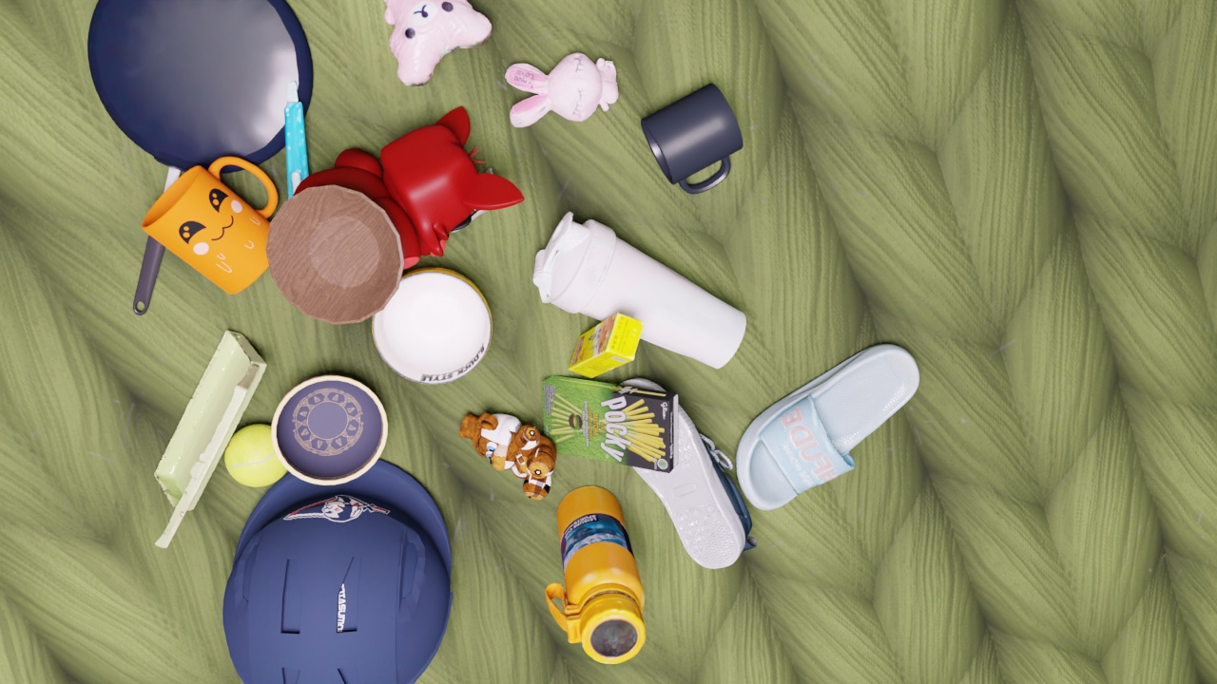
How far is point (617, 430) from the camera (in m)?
0.915
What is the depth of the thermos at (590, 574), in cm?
90.6
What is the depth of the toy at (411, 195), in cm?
81.4
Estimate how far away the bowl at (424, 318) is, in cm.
88.8
